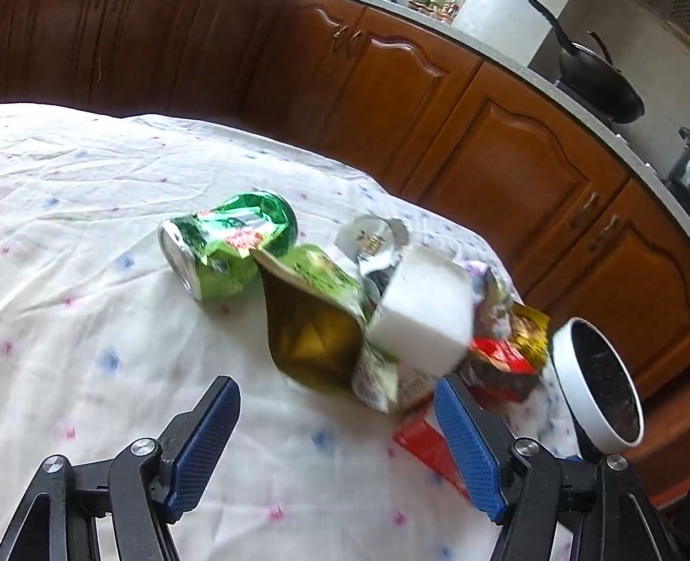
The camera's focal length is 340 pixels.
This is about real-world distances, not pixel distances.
Q1. Tell me how far it is between the spot at (233,204) and the spot at (111,334). Answer in a sentence.
A1. From the spot at (233,204) to the spot at (111,334) it is 12.5 cm.

Q2. Tell me how far it is between the spot at (446,240) and the spot at (159,512). Answer in a sentence.
A2. From the spot at (446,240) to the spot at (159,512) it is 39.2 cm.

Q3. Tell me how far it is between the spot at (215,199) and the spot at (158,161). Answer in a sentence.
A3. From the spot at (215,199) to the spot at (158,161) it is 7.8 cm.

Q4. So how far away from us is the spot at (446,240) in this picture? Answer in a sentence.
A4. Seen from the camera, the spot at (446,240) lies at a depth of 39.6 cm.

Q5. For this image, determine the depth of the spot at (233,204). Answer in a sentence.
A5. From the viewpoint of this photo, the spot at (233,204) is 23.3 cm away.

Q6. Camera distance of the spot at (158,161)? Answer in a sentence.
A6. Measured from the camera, the spot at (158,161) is 27.4 cm away.

Q7. Does the spot at (378,85) fall at a range of less than 200 cm from the camera?
A7. Yep

